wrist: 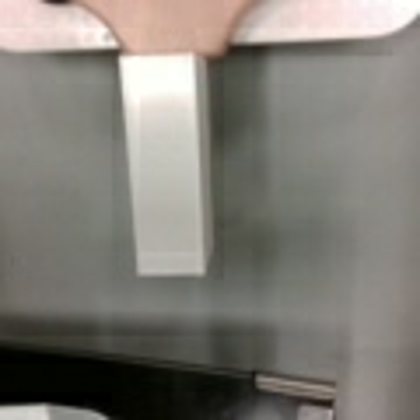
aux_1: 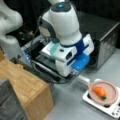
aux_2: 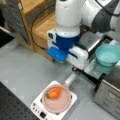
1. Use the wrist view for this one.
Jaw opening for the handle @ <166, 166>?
2.0 cm
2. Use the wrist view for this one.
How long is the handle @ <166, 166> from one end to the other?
5.8 cm
